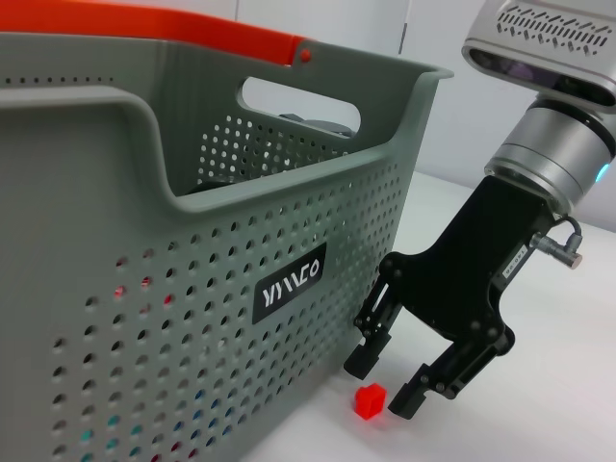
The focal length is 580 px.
What's farther from the viewpoint: the small red block at (368, 400) or the spot at (537, 164)? the small red block at (368, 400)
So how far is the spot at (614, 218) from the small red block at (368, 400)? I need it in mm. approx. 614mm
What's the range from the camera to the spot at (154, 392)? I need it in mm. approx. 214mm
